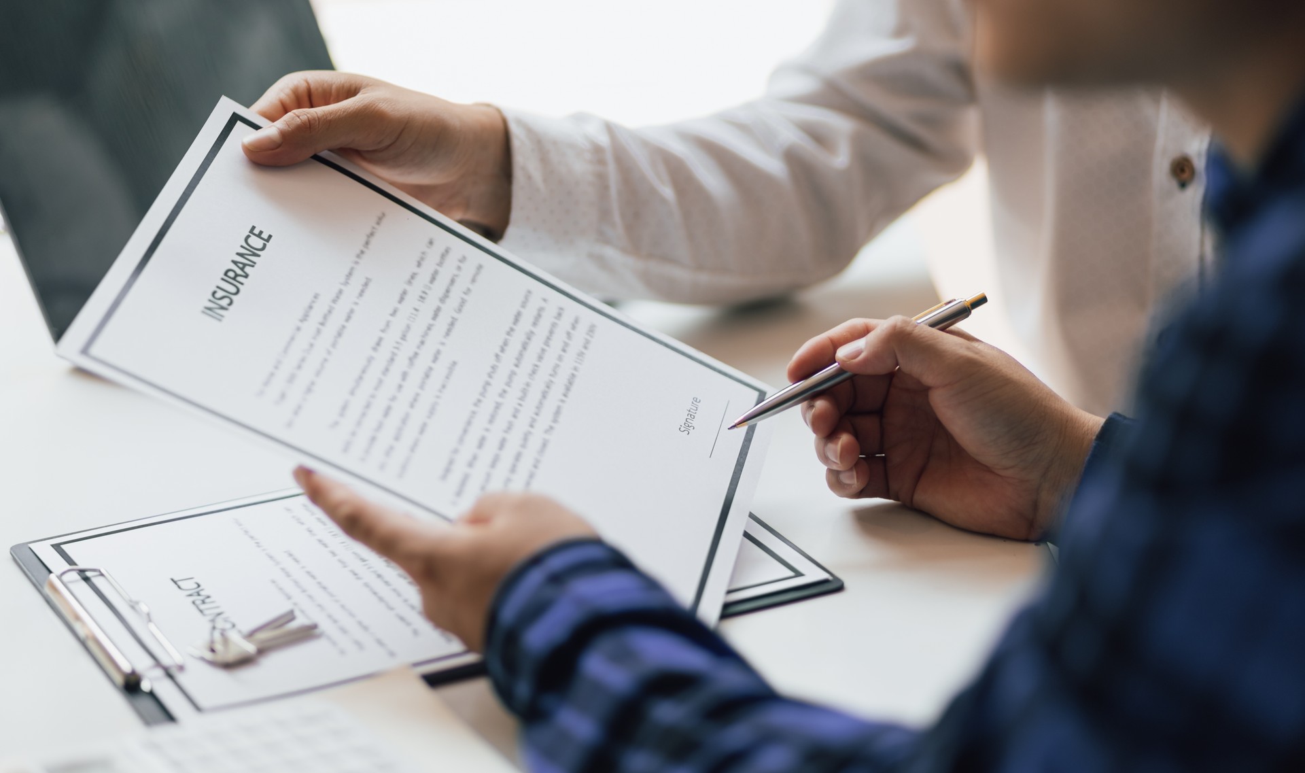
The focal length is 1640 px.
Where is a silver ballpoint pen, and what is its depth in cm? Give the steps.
Location: (839, 374)
Opposite edges: (730, 426), (985, 296)
Span in pixels = √((985 - 730)² + (426 - 296)²) = 286 px
Physical span ≈ 12.6 cm
Depth = focal length × physical span / span in pixels = 1640 × 12.6 / 286 = 72.3 cm
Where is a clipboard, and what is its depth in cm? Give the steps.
Location: (453, 673)
Opposite edges: (62, 614), (838, 581)
Span in pixels = √((838 - 62)² + (614 - 581)²) = 777 px
Physical span ≈ 29.9 cm
Depth = focal length × physical span / span in pixels = 1640 × 29.9 / 777 = 63.1 cm
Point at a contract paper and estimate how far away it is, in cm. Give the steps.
Location: (302, 581)
Opposite edges: (47, 568), (824, 575)
Span in pixels = √((824 - 47)² + (575 - 568)²) = 777 px
Physical span ≈ 30.0 cm
Depth = focal length × physical span / span in pixels = 1640 × 30.0 / 777 = 63.3 cm
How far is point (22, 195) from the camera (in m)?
0.822
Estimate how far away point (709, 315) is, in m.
0.932
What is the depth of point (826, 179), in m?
0.922
